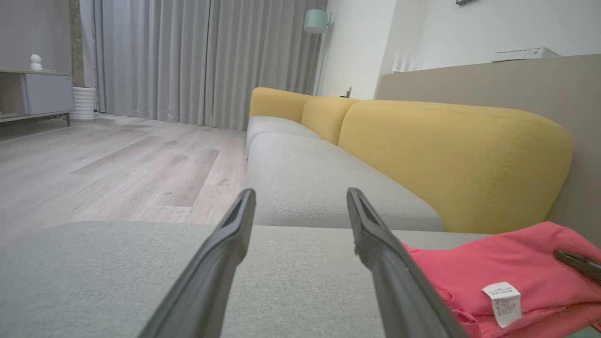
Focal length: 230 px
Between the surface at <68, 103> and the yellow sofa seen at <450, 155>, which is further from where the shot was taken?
surface at <68, 103>
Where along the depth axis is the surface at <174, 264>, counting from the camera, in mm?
271
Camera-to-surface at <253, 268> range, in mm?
283
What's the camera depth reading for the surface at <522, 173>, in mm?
590
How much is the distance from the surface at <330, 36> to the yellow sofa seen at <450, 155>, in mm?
2920
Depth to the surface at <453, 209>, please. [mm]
700
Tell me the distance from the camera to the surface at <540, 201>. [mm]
634
